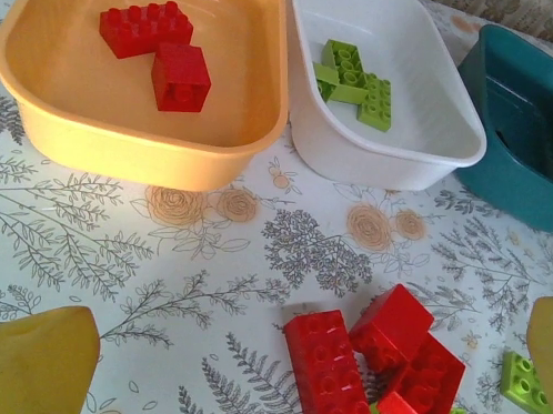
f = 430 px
Between saying the teal tray located at (523, 114) is on the photo's right and saying it is on the photo's left, which is accurate, the second or the first?
Answer: The first.
With x growing to the right, is centre_x minus the red lego located at (133, 31)'s x less than zero?
Answer: No.
If the camera had to dodge the red lego located at (133, 31), which way should it dodge, left or right?
Answer: Right.
